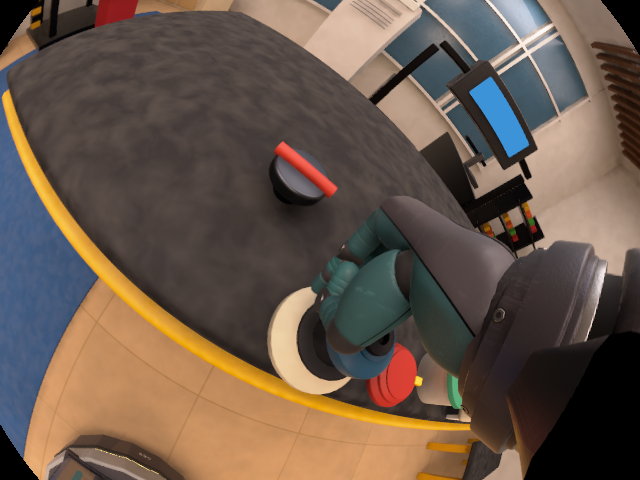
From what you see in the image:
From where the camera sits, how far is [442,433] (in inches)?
50.53

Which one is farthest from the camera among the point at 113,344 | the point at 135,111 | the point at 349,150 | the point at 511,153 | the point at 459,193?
the point at 459,193

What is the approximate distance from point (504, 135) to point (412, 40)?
2.545 metres

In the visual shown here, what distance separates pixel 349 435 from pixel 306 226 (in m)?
1.284

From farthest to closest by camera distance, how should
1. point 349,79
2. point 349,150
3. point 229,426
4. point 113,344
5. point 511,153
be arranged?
point 349,79, point 511,153, point 229,426, point 113,344, point 349,150

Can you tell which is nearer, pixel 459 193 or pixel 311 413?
pixel 311 413

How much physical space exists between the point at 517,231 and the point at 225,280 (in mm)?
4394

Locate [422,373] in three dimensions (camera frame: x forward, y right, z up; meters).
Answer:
(0.259, 0.149, -0.194)

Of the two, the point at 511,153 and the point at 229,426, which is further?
the point at 511,153

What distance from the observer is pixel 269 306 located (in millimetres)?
192

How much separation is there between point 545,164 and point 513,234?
1.545m

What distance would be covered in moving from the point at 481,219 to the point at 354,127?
3232 millimetres

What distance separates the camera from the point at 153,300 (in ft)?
0.493

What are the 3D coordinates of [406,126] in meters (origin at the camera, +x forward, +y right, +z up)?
(3.098, 1.402, 1.839)

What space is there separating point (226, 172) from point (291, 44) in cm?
63.5

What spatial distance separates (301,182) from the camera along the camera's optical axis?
0.218 m

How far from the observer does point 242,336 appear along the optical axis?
0.167m

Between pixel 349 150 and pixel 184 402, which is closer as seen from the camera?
pixel 349 150

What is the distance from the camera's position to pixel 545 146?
211.4 centimetres

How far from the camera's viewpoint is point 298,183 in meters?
0.215

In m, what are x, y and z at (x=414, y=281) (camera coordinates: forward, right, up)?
(0.069, 0.032, -0.014)

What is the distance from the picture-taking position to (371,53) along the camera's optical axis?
1.846 metres

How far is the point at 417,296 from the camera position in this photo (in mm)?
66
